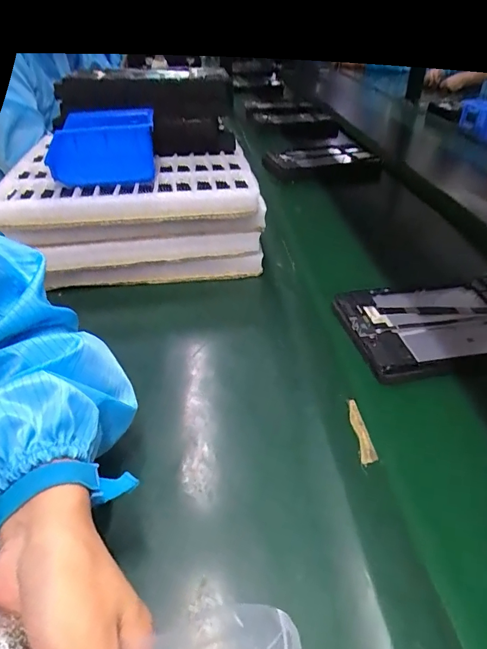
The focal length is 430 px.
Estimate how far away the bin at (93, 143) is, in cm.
55.0
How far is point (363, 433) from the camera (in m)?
0.388
